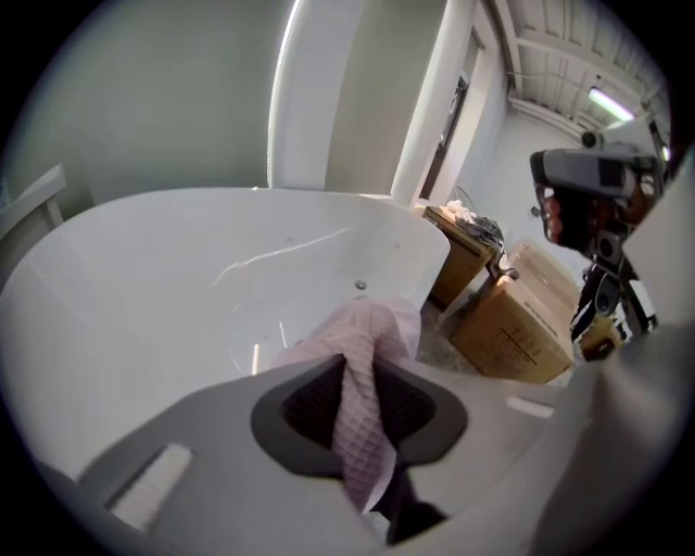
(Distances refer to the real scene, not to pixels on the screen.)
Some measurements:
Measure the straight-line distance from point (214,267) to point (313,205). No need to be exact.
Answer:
Around 48 cm.
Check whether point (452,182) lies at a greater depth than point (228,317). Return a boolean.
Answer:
True
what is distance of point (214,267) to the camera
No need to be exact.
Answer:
Around 51 cm.
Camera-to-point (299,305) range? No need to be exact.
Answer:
Around 68 cm.
